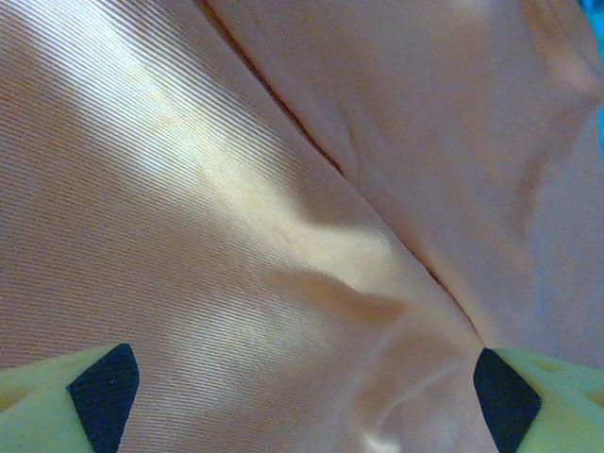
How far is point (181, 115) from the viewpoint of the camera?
13.3 centimetres

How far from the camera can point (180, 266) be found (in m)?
0.140

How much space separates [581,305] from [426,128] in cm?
29.3

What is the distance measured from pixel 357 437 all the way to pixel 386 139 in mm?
164

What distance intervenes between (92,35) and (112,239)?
0.065m

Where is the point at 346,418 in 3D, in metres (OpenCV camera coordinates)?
(0.024, 0.104, 0.199)

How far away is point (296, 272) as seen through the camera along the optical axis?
0.560ft

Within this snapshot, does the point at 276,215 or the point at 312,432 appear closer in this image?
the point at 276,215

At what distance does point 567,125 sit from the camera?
302 mm

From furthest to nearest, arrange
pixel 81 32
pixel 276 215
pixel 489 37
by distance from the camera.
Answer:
pixel 489 37
pixel 276 215
pixel 81 32

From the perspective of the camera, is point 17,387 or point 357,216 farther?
point 357,216

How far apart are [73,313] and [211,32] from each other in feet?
0.362

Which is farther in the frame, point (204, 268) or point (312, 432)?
point (312, 432)

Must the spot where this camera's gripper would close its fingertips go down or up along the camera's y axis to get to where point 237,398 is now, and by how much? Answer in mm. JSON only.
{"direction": "down", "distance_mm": 45}

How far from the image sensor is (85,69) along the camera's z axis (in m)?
0.115

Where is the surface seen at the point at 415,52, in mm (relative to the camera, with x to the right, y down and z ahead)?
(60, -92, 196)

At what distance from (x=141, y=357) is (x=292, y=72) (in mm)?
128

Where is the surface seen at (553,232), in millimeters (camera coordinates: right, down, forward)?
(213, 5, 311)

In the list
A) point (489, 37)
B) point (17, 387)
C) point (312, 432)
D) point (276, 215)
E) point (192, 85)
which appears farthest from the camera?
point (489, 37)

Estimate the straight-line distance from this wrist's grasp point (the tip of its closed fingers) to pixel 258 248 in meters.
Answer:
0.069

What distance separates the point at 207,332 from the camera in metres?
0.149

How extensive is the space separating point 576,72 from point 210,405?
1.180 feet

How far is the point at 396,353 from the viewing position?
0.699ft

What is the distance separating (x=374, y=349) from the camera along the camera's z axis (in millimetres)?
202

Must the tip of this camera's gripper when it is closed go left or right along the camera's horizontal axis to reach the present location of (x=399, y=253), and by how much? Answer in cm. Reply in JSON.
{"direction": "right", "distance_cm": 4.9}

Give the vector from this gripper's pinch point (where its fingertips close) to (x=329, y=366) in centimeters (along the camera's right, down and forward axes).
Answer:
(1.3, 4.1, 9.2)

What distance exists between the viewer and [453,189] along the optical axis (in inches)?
8.92
